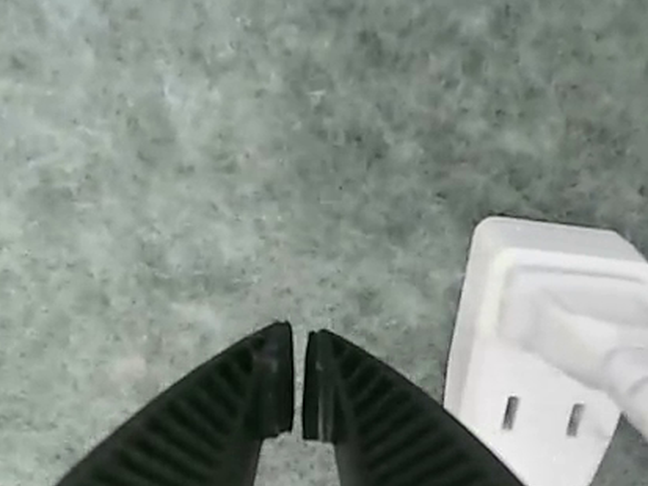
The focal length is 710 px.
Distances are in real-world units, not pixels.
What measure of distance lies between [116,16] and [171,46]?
1.1cm

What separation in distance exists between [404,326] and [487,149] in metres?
0.040

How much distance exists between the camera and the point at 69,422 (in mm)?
154

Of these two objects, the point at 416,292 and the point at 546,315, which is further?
the point at 416,292

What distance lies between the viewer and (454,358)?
0.466 ft

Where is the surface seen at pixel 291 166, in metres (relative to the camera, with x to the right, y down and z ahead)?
(-0.006, -0.015, 0.137)

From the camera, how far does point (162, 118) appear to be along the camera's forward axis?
135mm

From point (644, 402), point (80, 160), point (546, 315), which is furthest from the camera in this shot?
point (80, 160)

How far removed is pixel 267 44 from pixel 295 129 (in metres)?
0.016

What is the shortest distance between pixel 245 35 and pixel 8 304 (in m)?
0.073

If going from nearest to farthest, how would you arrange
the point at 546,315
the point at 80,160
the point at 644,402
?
the point at 644,402 < the point at 546,315 < the point at 80,160

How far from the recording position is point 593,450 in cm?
13.3

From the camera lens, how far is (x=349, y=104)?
0.133m

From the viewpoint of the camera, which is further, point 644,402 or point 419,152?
point 419,152

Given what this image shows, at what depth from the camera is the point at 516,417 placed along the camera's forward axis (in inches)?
5.14

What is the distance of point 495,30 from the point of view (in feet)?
0.419

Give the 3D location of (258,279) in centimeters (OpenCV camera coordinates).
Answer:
(-1.3, 0.7, 14.4)

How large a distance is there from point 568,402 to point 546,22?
0.068 meters

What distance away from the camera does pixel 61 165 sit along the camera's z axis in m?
0.139

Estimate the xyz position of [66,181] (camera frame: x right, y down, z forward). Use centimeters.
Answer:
(-5.0, -1.2, 13.9)

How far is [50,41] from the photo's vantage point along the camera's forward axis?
0.132 meters

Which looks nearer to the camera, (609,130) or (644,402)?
(644,402)

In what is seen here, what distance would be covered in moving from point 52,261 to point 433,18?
0.088 m
